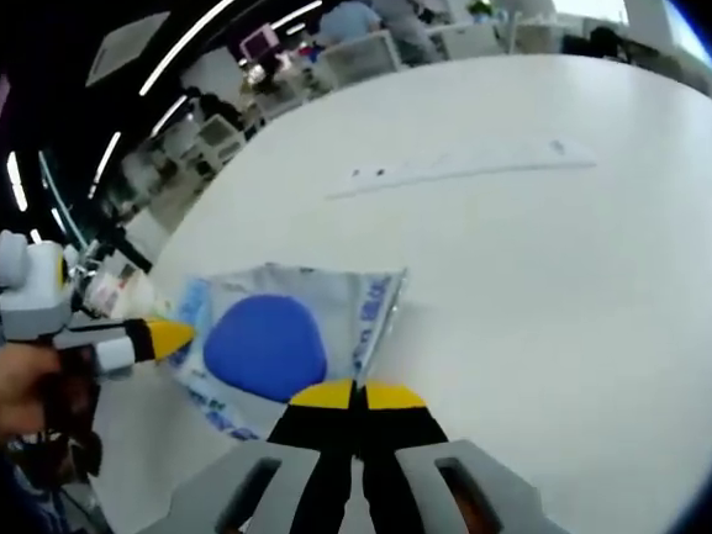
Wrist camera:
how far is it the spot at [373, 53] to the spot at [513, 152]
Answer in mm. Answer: about 1462 millimeters
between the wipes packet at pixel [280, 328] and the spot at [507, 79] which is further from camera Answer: the spot at [507, 79]
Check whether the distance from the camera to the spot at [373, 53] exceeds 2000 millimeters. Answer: no
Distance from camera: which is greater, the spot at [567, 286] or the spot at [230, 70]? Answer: the spot at [230, 70]
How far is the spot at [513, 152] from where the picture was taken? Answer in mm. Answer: about 210 millimeters
